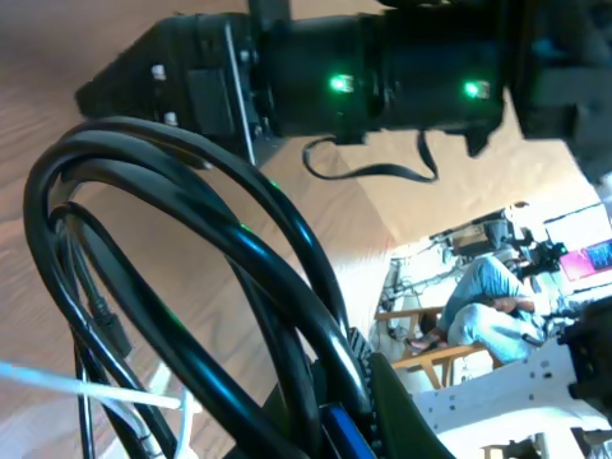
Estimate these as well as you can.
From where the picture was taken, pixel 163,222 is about 48.3 cm away.
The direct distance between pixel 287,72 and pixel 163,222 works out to 33.7 cm.
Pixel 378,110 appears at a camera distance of 18.5 cm.
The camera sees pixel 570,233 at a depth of 214.9 cm.
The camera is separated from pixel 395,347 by 234.0 cm.
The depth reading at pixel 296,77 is 18.8 cm.
